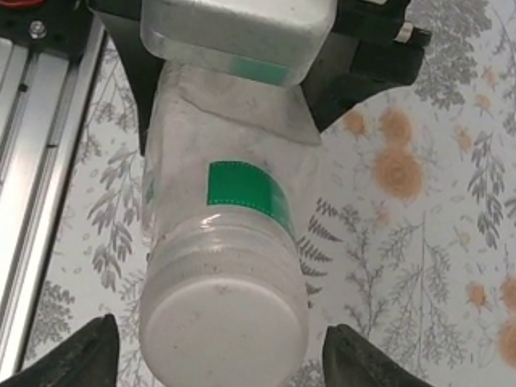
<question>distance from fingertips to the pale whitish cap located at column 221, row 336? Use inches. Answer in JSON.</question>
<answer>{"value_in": 0.2}</answer>
